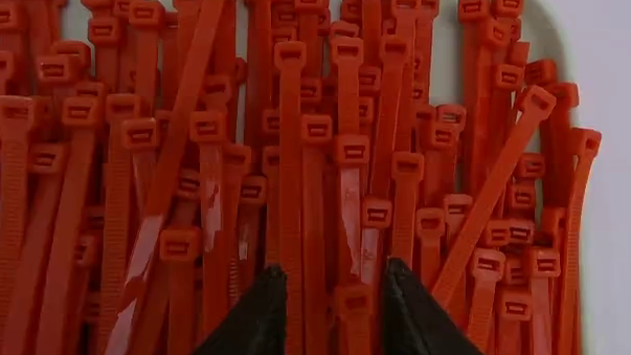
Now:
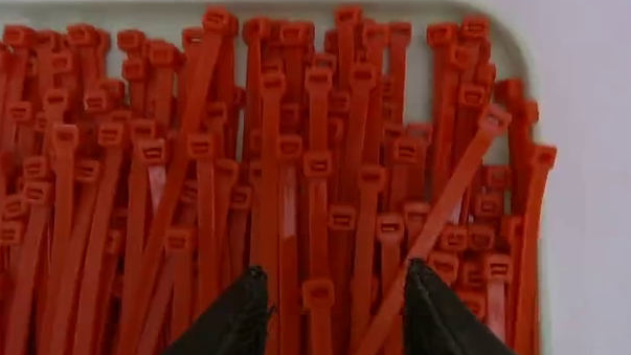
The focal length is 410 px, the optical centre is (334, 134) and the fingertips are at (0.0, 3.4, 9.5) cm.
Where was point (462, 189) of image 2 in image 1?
[505, 177]
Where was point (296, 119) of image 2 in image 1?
[319, 98]
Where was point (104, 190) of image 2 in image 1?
[70, 183]
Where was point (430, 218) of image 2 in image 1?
[473, 211]
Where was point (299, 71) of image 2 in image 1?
[317, 42]
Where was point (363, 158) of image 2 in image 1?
[396, 144]
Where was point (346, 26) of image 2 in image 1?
out of view
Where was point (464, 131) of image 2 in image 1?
[498, 115]
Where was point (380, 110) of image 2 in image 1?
[412, 89]
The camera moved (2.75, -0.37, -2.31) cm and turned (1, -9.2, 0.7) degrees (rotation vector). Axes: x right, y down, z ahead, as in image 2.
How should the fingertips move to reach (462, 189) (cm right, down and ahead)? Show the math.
In image 1: (505, 177)
Lens distortion: small
Without the rotation = (505, 177) rotated by (-1, 9.2, -0.7) degrees = (590, 186)
Disparity in x = 590 - 462 = 128 px
Pixels from centre = 590 - 334 = 256 px
Depth = (focal length * move right - pixels from centre * move ahead) / disparity = (410 * 2.75 - 256 * (-2.31)) / 128 = (1127.5 - (-591.36)) / 128 = 1718.86 / 128 = 13.4 cm
Right of the camera = (x - centre x) * depth / focal length = (462 - 334) * 13.4 / 410 = 4.2 cm
Down from the camera = (y - centre y) * depth / focal length = (189 - 134) * 13.4 / 410 = 1.8 cm
Offset = (right, down, depth) - fingertips = (4.2, 1.8, 13.4) - (0.0, 3.4, 9.5) = (4.2, -1.6, 3.9) cm
Between the fingers? no
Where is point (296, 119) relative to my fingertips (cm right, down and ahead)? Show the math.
In image 1: (319, 98)
Lens distortion: small
Without the rotation = (319, 98) rotated by (-1, 9.2, -0.7) degrees = (385, 105)
Disparity in x = 385 - 296 = 89 px
Pixels from centre = 385 - 334 = 51 px
Depth = (focal length * move right - pixels from centre * move ahead) / disparity = (410 * 2.75 - 51 * (-2.31)) / 89 = (1127.5 - (-117.81)) / 89 = 1245.31 / 89 = 14.0 cm
Right of the camera = (x - centre x) * depth / focal length = (296 - 334) * 14.0 / 410 = -1.3 cm
Down from the camera = (y - centre y) * depth / focal length = (119 - 134) * 14.0 / 410 = -0.5 cm
Offset = (right, down, depth) - fingertips = (-1.3, -0.5, 14.0) - (0.0, 3.4, 9.5) = (-1.3, -3.9, 4.5) cm
Between the fingers? no
